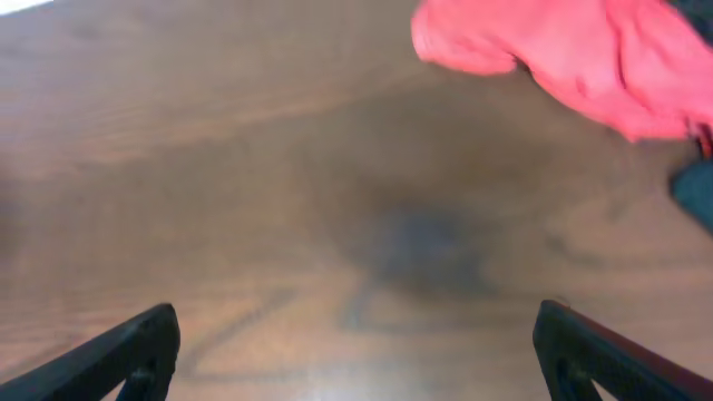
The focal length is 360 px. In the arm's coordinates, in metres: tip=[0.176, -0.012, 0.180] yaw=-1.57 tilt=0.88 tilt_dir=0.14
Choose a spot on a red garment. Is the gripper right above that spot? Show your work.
Red garment: at (615, 54)
Spot straight below the gripper: (398, 356)
Error right in the image ≈ 0.197 m
Error up in the image ≈ 0.234 m
Image right, in the arm's axes = (cos(yaw), sin(yaw)) = (cos(-1.57), sin(-1.57)) = (0.001, -1.000)
Image up, in the arm's axes = (-sin(yaw), cos(yaw)) = (1.000, 0.001)
Move = error right · image right + error up · image up = 0.197 · (0.001, -1.000) + 0.234 · (1.000, 0.001) = (0.234, -0.197) m
New position = tip + move = (0.176, -0.012) + (0.234, -0.197) = (0.410, -0.209) m
Length of the move = √(0.234² + (-0.197)²) = 0.306 m
Lined up (within 0.02 m)? 0.306 ≥ 0.02, so no
